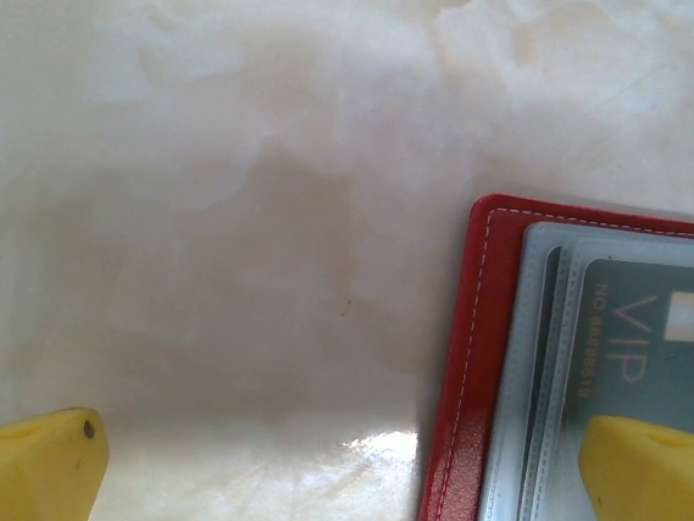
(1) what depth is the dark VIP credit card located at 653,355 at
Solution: Maybe 105 mm.
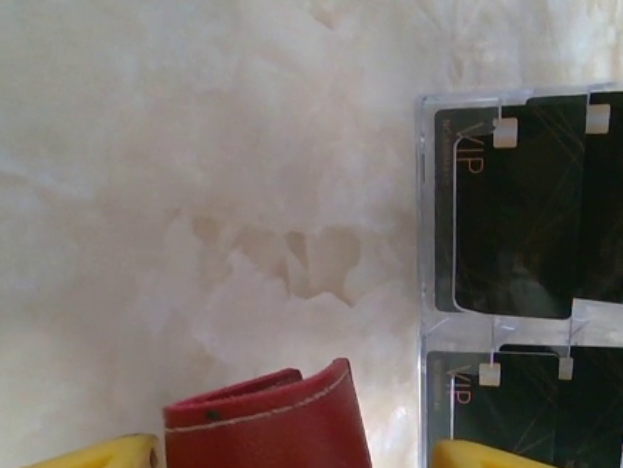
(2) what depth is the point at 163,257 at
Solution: Maybe 142 mm.
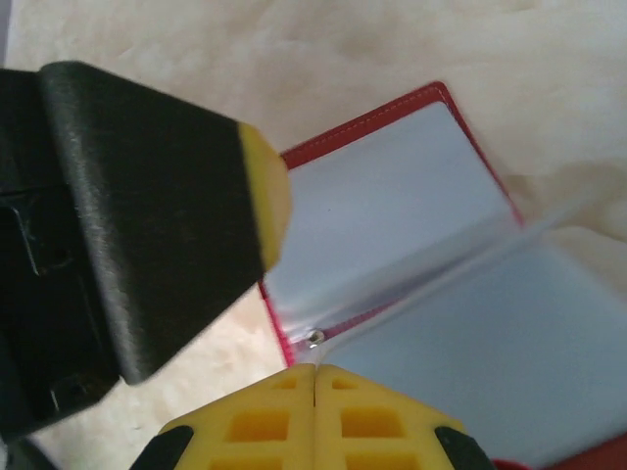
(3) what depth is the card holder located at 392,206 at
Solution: Maybe 152 mm.
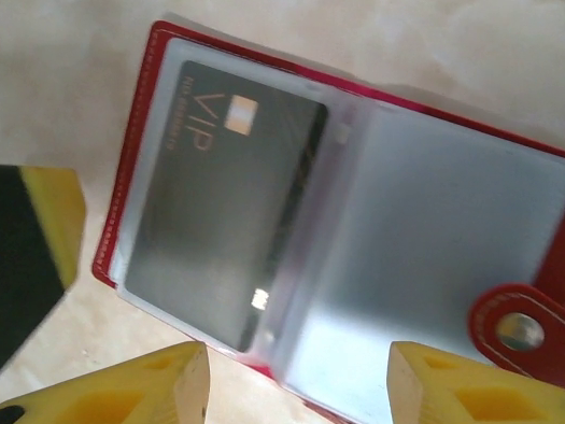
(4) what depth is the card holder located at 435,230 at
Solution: Maybe 119 mm.
